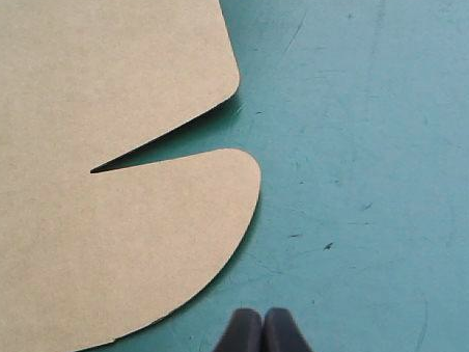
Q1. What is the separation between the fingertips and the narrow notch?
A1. 8 in.

